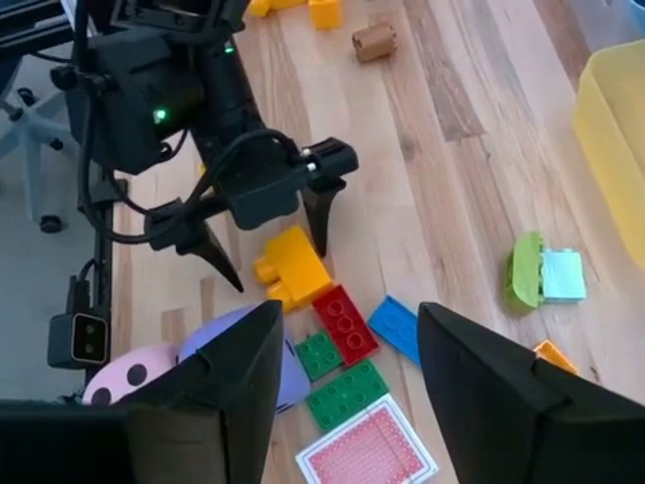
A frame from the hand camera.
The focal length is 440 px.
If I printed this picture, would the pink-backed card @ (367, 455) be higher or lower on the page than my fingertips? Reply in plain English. In the picture, the pink-backed card @ (367, 455) appears lower than the fingertips.
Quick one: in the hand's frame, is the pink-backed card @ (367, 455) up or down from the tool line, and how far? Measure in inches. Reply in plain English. It's 8.5 inches down in the gripper's frame.
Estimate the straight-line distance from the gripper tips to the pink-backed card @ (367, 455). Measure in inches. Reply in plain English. Roughly 10.7 inches.
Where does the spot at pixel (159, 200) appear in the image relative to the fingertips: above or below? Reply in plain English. In the image, the spot at pixel (159, 200) is above the fingertips.
